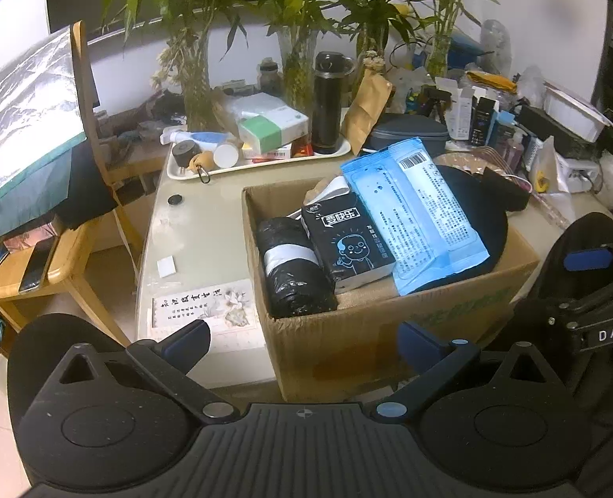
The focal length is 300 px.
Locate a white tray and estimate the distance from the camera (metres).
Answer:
(239,167), 0.590 metres

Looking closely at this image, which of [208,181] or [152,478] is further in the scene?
[208,181]

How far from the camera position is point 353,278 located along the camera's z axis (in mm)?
205

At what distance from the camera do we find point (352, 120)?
664 mm

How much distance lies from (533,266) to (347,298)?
19.4 centimetres

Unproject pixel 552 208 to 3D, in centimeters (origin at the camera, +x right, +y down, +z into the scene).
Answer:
(58.8, -10.1, 51.1)

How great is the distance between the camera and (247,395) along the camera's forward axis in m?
0.32

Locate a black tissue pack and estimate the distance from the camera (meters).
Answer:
(346, 241), 0.214 meters

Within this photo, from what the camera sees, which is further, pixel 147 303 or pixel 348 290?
pixel 147 303

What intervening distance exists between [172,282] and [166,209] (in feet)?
0.62

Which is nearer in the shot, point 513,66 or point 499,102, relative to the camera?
point 499,102

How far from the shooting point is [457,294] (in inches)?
8.21

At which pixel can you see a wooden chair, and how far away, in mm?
[53, 270], 428 mm

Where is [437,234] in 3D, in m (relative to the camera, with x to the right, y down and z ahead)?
(0.100, -0.011, 0.209)

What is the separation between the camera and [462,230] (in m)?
0.20

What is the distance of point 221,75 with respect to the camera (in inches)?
40.05

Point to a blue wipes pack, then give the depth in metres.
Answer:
(417, 214), 0.218 metres

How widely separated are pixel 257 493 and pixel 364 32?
88.1 centimetres

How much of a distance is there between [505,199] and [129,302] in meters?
1.15

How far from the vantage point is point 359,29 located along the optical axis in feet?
2.08

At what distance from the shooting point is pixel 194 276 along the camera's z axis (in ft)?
1.37

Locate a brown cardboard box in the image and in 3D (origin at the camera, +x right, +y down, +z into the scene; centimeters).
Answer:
(346, 344), at (3.0, 7.2, 21.2)

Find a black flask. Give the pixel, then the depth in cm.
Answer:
(328, 103), 57.9 cm
